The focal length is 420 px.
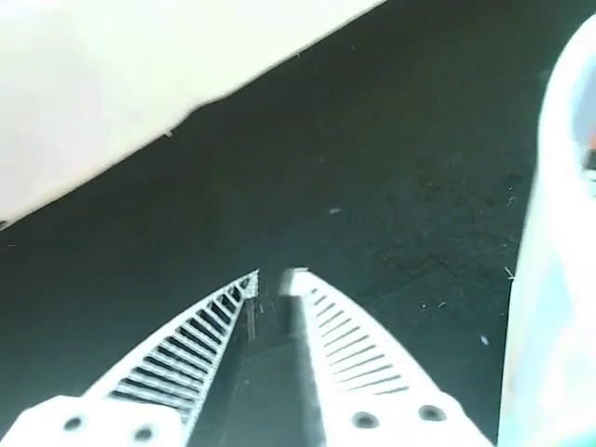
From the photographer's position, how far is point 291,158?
1.527 feet

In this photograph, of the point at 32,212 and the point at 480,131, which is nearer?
the point at 480,131

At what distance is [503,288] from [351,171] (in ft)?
0.580

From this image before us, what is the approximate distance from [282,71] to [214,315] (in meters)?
0.465

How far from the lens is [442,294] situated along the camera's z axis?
336 millimetres

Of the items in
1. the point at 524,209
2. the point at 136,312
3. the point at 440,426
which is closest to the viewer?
the point at 440,426

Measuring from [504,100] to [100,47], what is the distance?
16.45 inches

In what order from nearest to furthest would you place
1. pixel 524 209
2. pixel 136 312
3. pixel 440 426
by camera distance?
pixel 440 426, pixel 524 209, pixel 136 312

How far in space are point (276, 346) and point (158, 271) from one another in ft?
0.597

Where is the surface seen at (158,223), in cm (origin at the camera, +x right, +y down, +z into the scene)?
(-17.0, 0.0, 51.2)

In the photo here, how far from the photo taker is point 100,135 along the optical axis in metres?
0.547

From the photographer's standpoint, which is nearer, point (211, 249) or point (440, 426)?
point (440, 426)

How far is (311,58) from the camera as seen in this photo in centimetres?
51.6

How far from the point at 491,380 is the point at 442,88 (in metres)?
0.274

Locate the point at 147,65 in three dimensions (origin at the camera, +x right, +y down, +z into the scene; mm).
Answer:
(-175, -183, 491)

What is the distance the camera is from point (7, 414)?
48.4 centimetres

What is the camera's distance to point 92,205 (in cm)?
57.6

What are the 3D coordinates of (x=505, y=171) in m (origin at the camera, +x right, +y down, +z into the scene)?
(0.176, -0.044, 0.360)

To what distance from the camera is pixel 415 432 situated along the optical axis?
0.073 metres

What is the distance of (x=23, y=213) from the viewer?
2.029 feet

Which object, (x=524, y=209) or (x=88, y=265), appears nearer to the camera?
(x=524, y=209)

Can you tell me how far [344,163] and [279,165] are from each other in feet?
0.253

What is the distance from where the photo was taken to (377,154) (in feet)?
1.377
